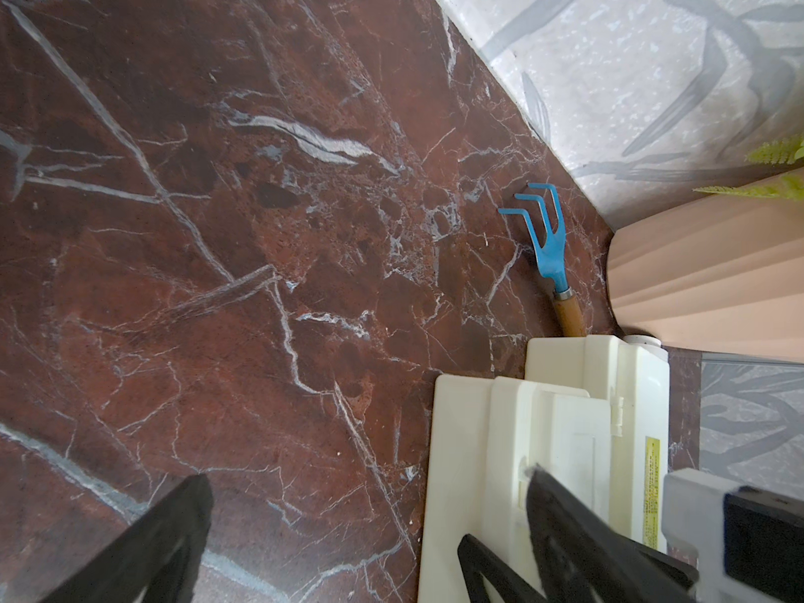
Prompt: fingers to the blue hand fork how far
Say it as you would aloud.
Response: thirty-three centimetres

